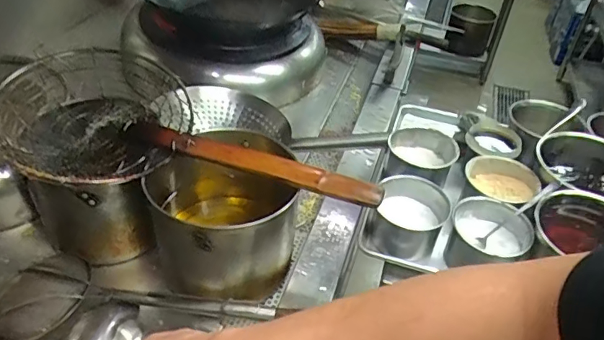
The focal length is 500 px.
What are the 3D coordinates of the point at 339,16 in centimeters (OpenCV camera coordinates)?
(12.2, -49.8, 161.3)

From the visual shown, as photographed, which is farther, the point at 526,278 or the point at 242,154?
the point at 242,154

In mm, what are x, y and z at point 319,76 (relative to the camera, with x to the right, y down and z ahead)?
(48, -263, 1400)

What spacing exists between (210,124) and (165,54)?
26.2 centimetres

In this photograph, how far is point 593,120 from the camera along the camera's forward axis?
95.4 centimetres

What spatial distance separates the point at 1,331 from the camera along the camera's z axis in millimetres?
728

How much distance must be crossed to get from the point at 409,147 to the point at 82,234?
59.7 cm

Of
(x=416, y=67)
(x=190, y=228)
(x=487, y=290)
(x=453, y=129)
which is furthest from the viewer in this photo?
(x=416, y=67)

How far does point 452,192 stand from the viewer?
917 millimetres

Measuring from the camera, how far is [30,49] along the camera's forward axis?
51.67 inches

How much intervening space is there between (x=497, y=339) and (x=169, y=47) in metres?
1.133

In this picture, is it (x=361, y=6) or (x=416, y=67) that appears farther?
(x=416, y=67)

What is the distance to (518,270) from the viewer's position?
1.116 ft

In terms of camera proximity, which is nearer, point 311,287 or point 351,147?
point 311,287

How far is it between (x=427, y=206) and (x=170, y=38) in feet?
2.586

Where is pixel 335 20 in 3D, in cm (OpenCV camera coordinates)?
(10.8, -47.5, 158.3)

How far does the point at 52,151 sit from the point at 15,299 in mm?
236

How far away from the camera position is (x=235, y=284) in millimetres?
771

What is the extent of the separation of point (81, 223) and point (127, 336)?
213 millimetres

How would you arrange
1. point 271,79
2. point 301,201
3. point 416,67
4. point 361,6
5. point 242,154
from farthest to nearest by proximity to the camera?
point 416,67 > point 361,6 > point 271,79 > point 301,201 > point 242,154

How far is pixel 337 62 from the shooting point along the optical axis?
1469 mm

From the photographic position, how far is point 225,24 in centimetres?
121.1

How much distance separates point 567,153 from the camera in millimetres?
896
